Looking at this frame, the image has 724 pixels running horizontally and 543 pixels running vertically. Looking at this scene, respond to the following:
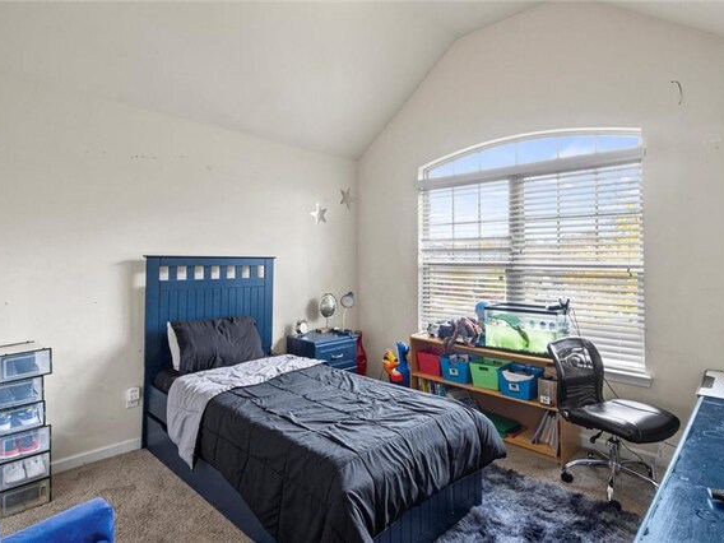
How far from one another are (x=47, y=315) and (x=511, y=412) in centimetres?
348

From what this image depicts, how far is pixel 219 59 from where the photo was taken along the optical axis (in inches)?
113

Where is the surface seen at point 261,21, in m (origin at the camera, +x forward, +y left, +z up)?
(2.74, 0.68, 1.71)

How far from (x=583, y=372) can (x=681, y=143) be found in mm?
1591

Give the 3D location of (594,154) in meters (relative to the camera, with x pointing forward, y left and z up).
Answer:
(2.95, -1.67, 0.84)

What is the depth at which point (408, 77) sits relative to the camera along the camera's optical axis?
3801 mm

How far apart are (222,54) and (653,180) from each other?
3.07 m

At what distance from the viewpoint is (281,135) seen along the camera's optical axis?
3776 millimetres

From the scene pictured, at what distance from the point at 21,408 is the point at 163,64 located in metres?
2.34

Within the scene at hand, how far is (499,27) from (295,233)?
2531mm

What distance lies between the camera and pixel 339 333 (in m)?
4.02

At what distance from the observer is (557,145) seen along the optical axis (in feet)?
10.4

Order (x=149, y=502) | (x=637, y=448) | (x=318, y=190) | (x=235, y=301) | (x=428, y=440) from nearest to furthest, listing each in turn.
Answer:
(x=428, y=440) → (x=149, y=502) → (x=637, y=448) → (x=235, y=301) → (x=318, y=190)

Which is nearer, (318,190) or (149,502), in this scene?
(149,502)

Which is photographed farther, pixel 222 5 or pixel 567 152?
pixel 567 152

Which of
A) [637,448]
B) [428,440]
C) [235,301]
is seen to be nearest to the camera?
[428,440]

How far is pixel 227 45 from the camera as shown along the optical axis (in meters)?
2.80

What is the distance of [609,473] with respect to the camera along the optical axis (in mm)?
2616

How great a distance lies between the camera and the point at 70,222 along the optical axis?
2.66m

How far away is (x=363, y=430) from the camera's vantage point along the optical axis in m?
1.92

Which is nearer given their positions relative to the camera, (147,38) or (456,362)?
(147,38)

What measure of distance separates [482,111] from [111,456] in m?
3.95

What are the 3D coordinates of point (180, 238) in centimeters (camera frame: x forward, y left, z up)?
(319, 145, 26)
